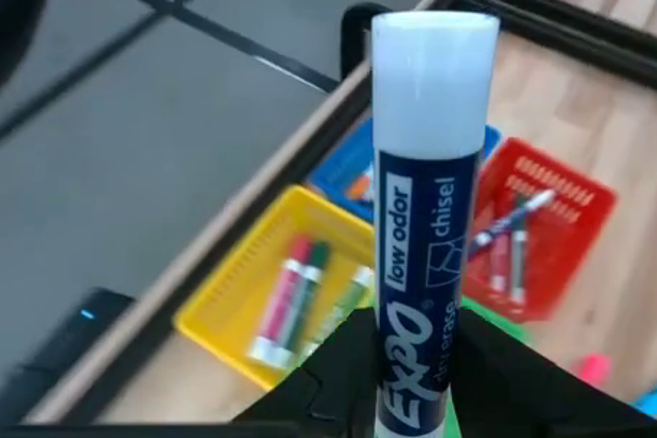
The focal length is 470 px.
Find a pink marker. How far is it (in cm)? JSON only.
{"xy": [280, 298], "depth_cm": 39.6}
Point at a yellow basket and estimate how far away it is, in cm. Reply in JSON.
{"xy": [220, 312], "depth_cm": 38.4}
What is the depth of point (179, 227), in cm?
141.8
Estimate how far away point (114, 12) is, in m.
1.912
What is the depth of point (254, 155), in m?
1.565
